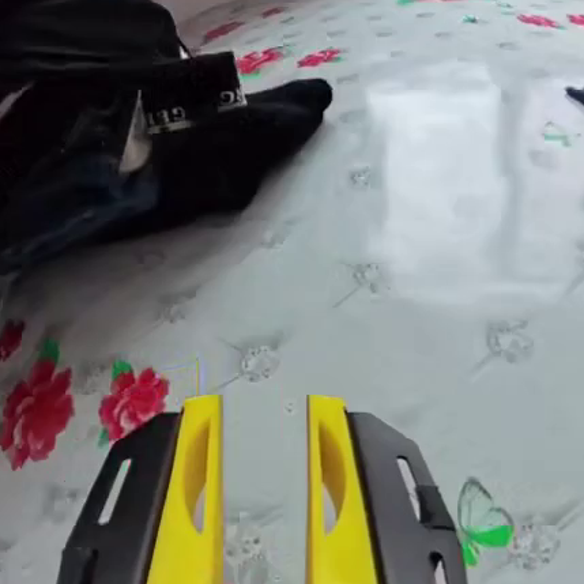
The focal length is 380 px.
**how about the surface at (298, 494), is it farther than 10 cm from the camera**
yes

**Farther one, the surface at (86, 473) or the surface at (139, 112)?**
the surface at (139, 112)

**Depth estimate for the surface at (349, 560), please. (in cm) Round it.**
6 cm

